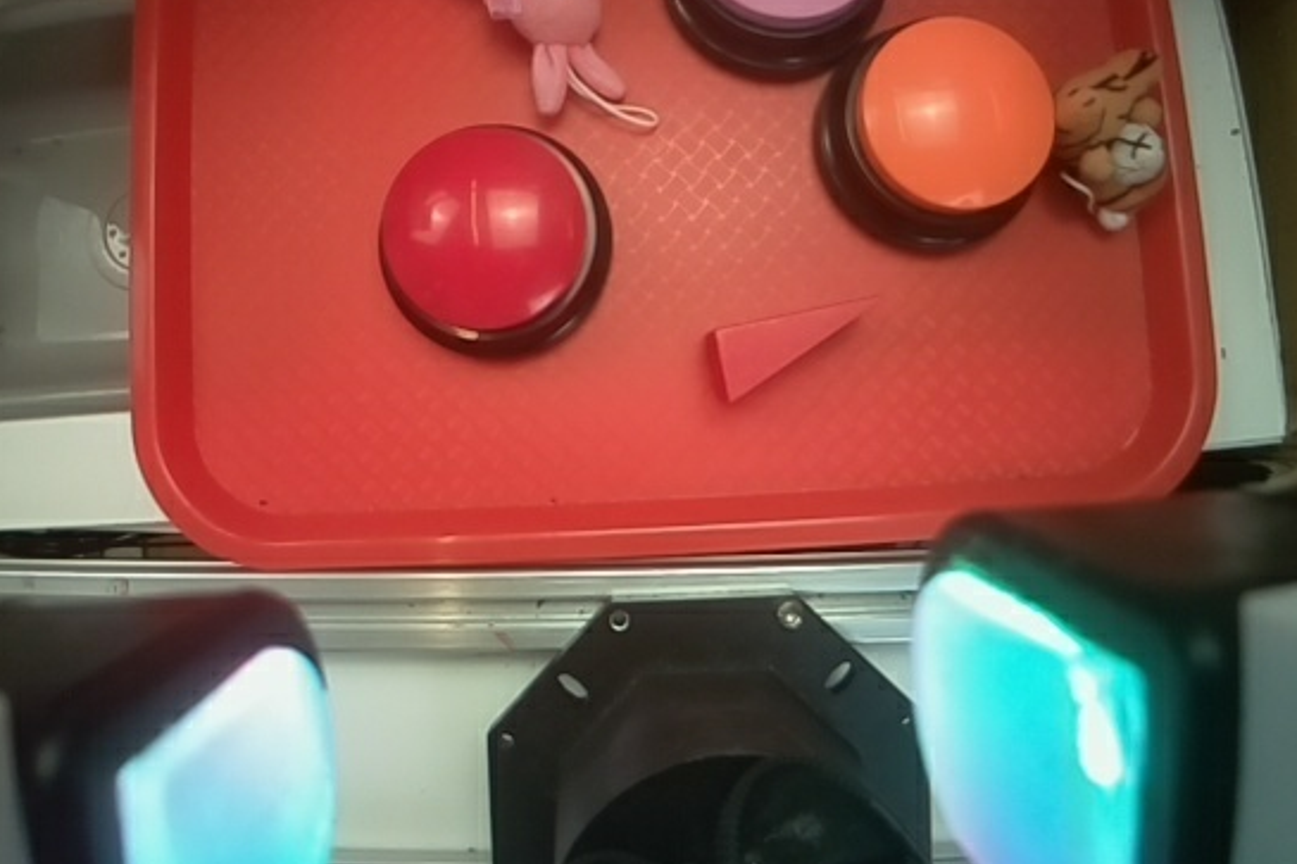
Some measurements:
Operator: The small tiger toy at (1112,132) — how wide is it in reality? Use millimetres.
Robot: 39 mm
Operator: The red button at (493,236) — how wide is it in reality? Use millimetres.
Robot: 82 mm
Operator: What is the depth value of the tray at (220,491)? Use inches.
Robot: 11.5 in
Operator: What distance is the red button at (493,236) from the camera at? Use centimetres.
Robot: 27.1 cm
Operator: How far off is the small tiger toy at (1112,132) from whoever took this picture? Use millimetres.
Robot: 276 mm
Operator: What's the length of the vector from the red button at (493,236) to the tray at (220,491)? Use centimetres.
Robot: 14.4 cm
